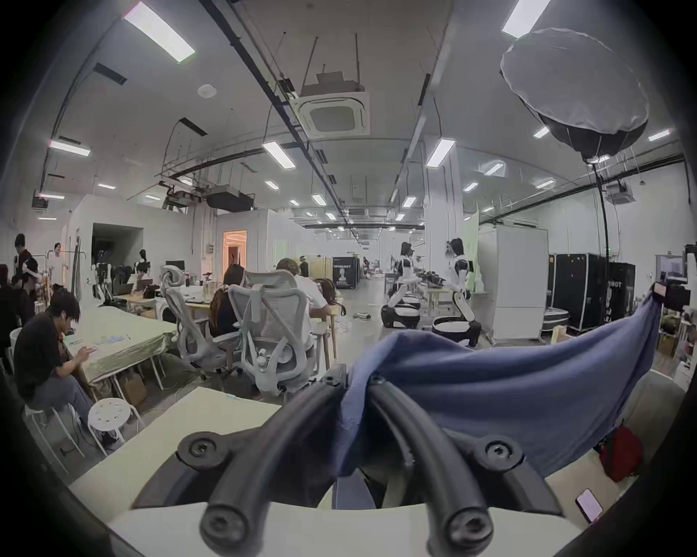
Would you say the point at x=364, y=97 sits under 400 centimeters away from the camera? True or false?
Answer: True
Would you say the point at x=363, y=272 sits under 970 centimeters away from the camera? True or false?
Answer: True
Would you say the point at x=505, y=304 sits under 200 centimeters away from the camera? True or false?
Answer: False
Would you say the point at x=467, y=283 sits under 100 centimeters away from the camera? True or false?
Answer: False
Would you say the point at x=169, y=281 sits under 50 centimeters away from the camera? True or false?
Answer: False
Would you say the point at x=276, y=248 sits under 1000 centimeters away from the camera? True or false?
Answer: True
